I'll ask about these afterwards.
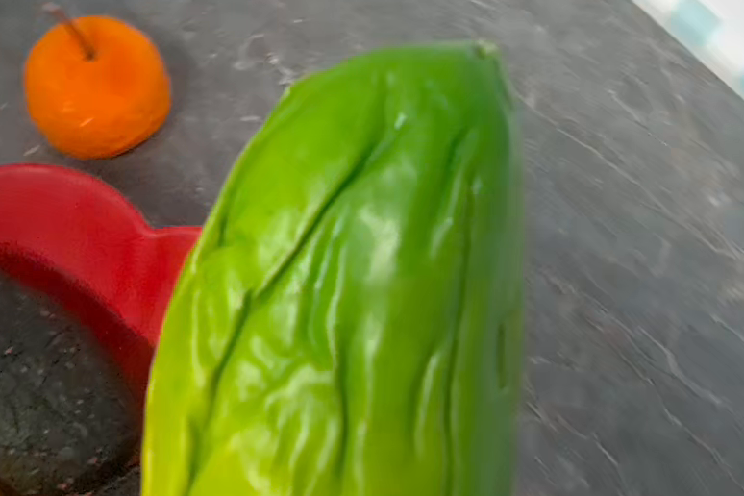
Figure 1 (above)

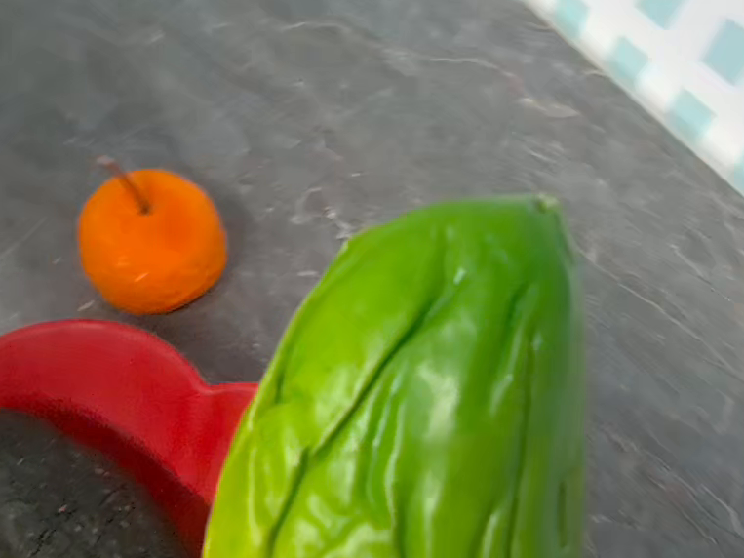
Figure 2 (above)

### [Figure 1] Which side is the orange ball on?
left

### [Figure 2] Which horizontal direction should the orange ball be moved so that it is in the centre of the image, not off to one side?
right

